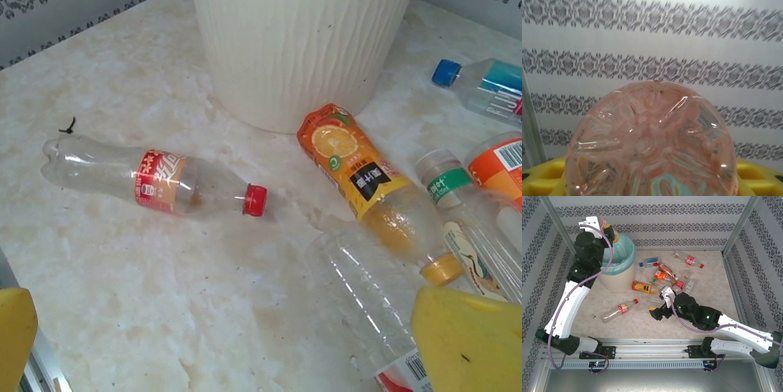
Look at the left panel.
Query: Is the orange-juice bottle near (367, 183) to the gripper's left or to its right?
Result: Right
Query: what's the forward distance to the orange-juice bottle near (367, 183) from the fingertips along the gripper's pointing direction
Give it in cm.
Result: 24.1cm
